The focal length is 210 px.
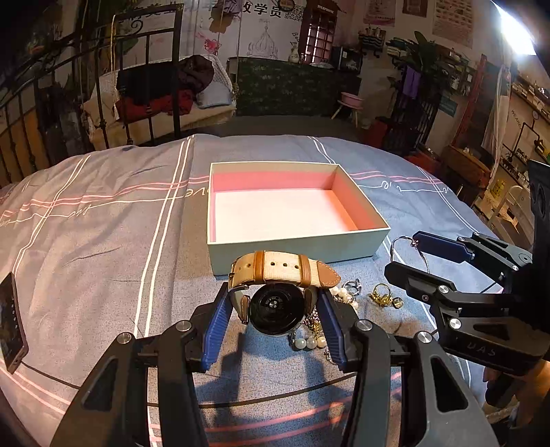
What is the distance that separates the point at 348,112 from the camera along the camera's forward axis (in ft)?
8.501

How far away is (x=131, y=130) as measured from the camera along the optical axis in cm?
100.1

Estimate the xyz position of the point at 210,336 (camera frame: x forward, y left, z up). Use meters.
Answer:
(0.072, 0.025, -0.040)

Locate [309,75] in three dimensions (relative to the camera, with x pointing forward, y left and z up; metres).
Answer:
(2.133, -0.449, 1.994)

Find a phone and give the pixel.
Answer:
[12, 323]

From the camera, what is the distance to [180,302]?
180 mm

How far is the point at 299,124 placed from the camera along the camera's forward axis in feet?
7.278

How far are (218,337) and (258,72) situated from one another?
8.470 ft

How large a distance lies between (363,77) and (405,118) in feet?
4.047

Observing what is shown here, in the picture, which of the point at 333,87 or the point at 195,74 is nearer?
the point at 195,74

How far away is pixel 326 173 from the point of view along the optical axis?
1.065 ft

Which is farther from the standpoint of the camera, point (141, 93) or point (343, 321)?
point (141, 93)

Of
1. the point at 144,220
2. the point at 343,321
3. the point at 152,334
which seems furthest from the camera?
the point at 144,220

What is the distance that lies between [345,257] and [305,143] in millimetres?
343

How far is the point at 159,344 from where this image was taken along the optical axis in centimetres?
6.1

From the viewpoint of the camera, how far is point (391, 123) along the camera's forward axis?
163.2cm

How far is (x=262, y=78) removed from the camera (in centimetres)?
195.2

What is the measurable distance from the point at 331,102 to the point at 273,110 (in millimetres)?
902
